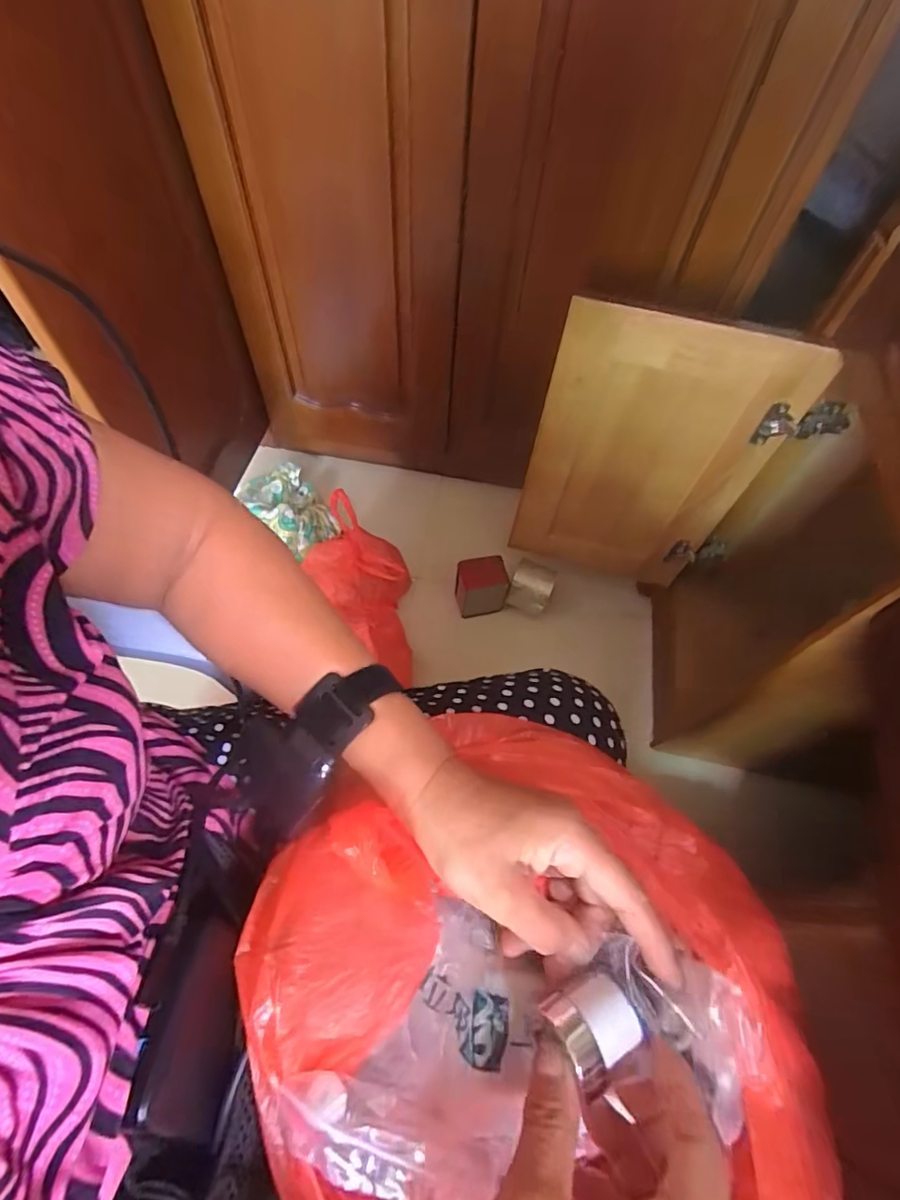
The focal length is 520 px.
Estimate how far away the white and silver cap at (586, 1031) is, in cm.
24.0
